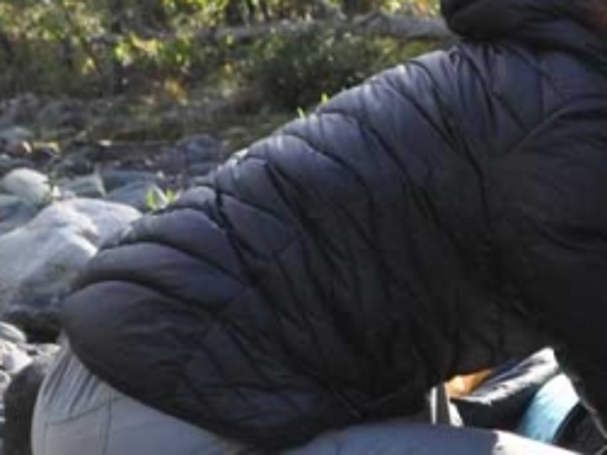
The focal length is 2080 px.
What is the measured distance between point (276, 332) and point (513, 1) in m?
0.73

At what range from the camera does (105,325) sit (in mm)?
3680

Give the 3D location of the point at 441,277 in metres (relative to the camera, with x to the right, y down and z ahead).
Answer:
(0.24, 0.09, 3.67)

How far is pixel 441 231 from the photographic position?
12.0 feet

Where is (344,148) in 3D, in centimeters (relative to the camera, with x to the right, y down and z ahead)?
(7, -14, 372)

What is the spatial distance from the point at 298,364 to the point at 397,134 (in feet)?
1.46

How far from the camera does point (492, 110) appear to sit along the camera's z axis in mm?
3627

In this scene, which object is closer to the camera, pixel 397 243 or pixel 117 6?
pixel 397 243

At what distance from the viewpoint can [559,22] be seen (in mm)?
3674

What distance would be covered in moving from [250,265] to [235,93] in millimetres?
12019

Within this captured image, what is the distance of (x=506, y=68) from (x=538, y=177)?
238mm

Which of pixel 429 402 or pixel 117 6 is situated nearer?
pixel 429 402

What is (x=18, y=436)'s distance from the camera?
19.8 ft

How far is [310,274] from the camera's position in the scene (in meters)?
3.66

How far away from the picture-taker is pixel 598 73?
3613 mm

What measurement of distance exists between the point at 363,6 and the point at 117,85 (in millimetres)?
2818

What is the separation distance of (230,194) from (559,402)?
1.05 meters

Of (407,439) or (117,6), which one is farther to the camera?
(117,6)

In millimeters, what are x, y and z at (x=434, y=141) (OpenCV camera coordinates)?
(230, -151, 3663)

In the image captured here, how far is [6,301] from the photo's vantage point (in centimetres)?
856

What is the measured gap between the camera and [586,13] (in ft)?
12.2
